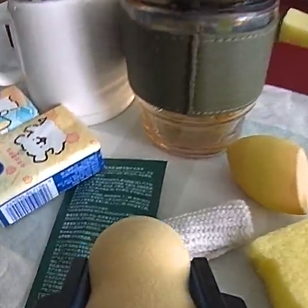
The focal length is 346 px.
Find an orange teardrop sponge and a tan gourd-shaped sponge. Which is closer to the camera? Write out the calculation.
Orange teardrop sponge: at (272, 172), depth ≈ 16.9 cm
Tan gourd-shaped sponge: at (137, 295), depth ≈ 9.4 cm
Comparison: 9.4 < 16.9
Answer: tan gourd-shaped sponge
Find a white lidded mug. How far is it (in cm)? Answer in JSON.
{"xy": [69, 54], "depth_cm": 19.7}
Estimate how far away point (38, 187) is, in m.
0.186
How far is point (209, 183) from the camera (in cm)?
20.4
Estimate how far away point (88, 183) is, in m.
0.207
